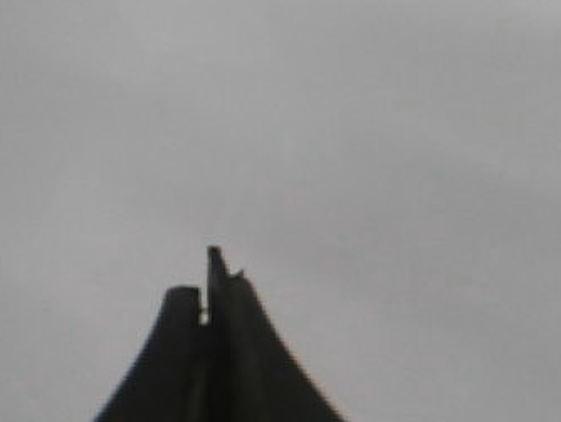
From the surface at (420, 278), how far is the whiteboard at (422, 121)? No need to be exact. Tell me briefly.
6 centimetres or so.
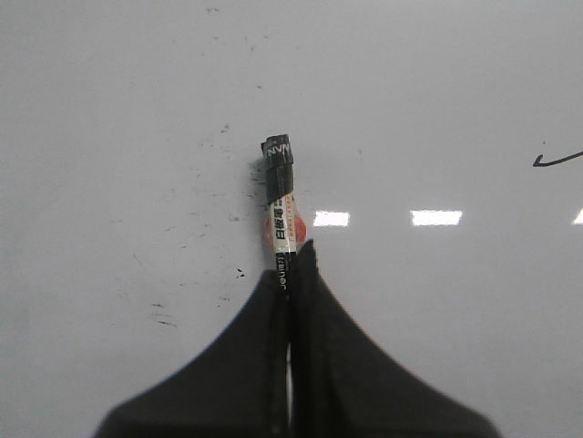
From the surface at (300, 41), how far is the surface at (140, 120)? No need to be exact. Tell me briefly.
13 centimetres or so.
